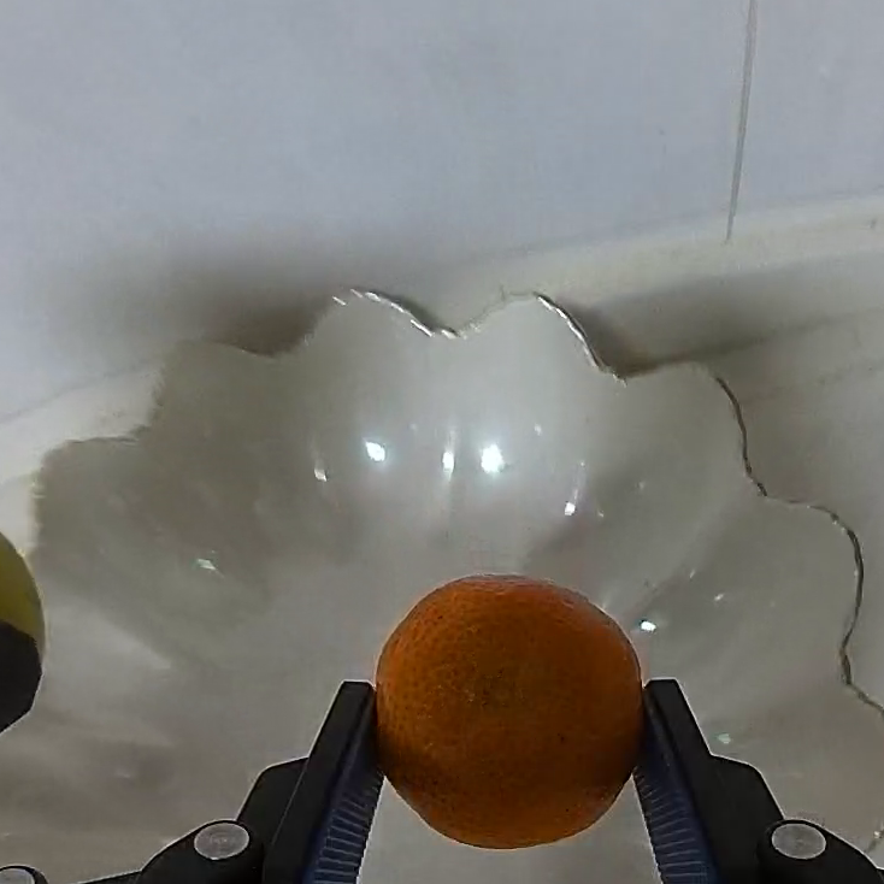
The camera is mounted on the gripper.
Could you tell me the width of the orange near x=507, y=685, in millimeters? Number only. 39
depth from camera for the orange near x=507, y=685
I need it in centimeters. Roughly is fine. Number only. 10
